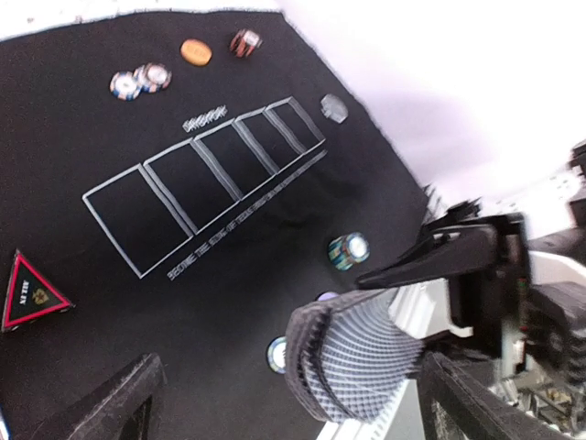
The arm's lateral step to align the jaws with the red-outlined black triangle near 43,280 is 197 mm left.
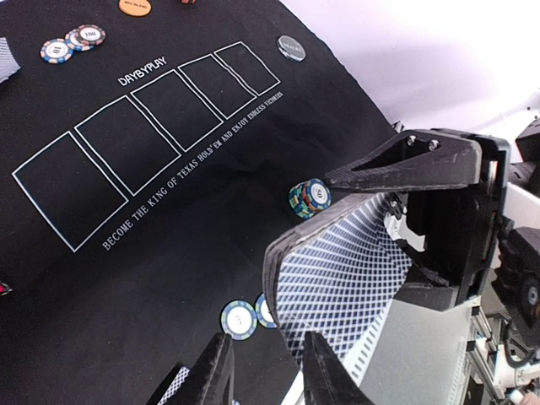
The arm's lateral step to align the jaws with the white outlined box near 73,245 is 165 mm left.
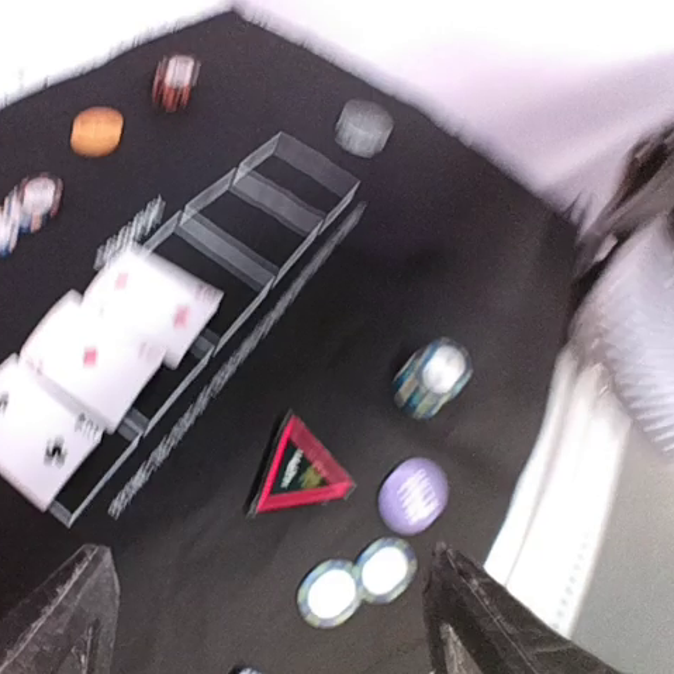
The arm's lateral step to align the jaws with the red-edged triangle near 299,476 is 19 mm right.
